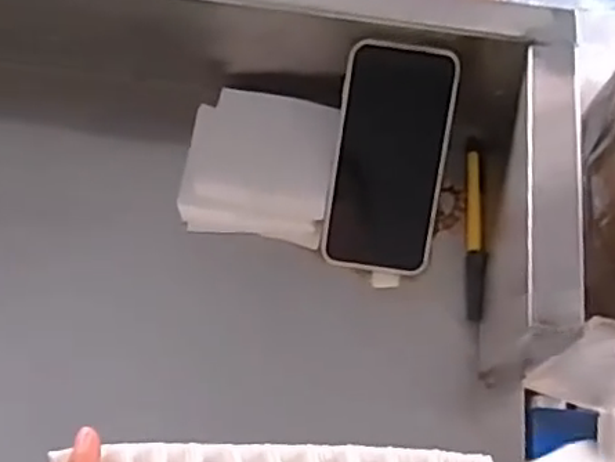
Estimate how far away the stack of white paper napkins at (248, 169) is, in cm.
57.1
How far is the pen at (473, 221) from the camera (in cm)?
57.6
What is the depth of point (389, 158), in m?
0.54
